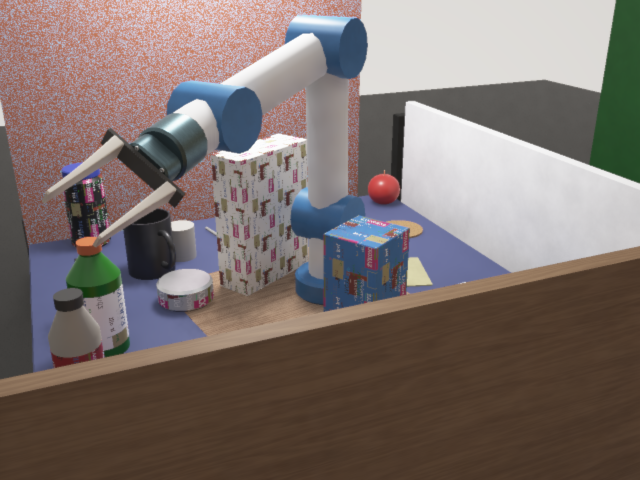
Question: Depth check: which is nearer the camera, the cylinder near x=184, y=240 or the bottle near x=101, y=294?
Answer: The bottle.

Question: Work out how far the jar near x=86, y=206 is from the camera's viewpoint. A rough figure will do.
Answer: About 1171 millimeters.

Question: Depth estimate for the mug near x=150, y=246, please. A rough figure will do.
Answer: About 1072 millimeters.

Question: Need depth of the spot at pixel x=210, y=234 from the camera. A rough figure will do.
Answer: About 1272 millimeters.

Question: From where the camera is, is the spot at pixel x=466, y=201 the more distant one compared to the spot at pixel x=135, y=246? Yes or no?
Answer: Yes.

